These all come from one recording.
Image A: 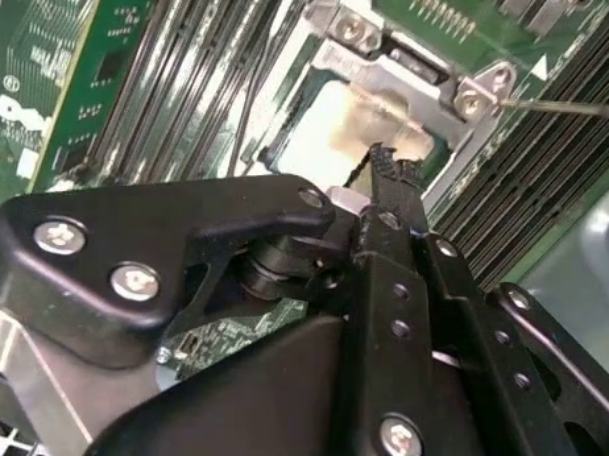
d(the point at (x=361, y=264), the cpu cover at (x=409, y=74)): 8.8 centimetres.
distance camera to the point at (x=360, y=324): 8.0 centimetres.
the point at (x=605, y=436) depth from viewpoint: 9.1 centimetres.
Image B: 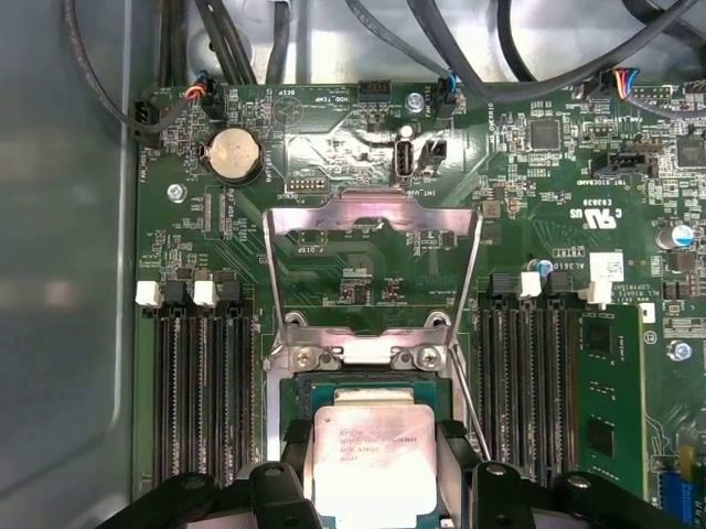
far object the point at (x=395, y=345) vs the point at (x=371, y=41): The point at (x=371, y=41).
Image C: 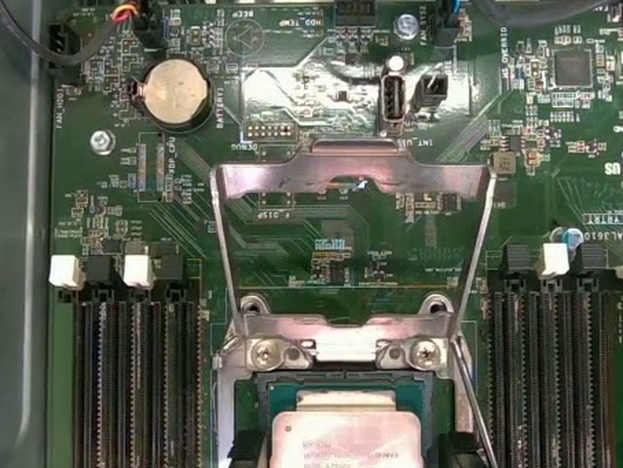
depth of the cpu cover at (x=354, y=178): 16.7 centimetres.
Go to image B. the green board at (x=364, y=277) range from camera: 17.0 centimetres.
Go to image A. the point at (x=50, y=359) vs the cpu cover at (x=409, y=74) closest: The point at (x=50, y=359).
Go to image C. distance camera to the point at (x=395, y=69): 15.8 centimetres.
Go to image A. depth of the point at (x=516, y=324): 10.8 centimetres.
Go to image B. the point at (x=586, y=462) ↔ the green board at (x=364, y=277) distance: 10.4 centimetres.
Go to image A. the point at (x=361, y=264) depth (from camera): 9.9 centimetres.
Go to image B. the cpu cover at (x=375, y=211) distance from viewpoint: 17.1 centimetres.
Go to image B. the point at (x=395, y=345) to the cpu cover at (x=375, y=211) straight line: 5.2 centimetres.
